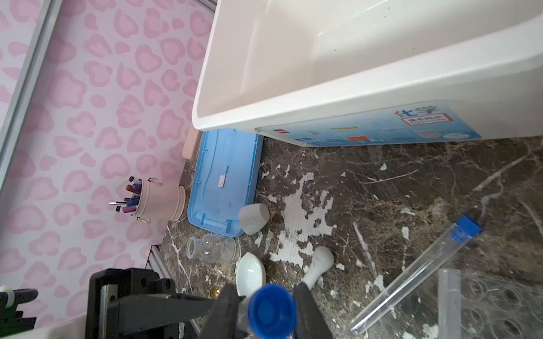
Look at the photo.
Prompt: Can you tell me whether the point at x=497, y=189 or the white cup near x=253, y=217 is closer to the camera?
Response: point at x=497, y=189

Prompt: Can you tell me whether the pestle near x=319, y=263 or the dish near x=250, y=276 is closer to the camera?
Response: pestle

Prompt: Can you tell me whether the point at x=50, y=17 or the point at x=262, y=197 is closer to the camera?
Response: point at x=262, y=197

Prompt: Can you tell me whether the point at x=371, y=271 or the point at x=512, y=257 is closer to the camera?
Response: point at x=512, y=257

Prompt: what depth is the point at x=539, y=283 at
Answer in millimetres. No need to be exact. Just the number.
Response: 197

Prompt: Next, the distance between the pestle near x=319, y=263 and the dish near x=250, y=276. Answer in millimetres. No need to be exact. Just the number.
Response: 142

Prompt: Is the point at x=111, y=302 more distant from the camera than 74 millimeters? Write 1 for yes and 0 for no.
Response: 1

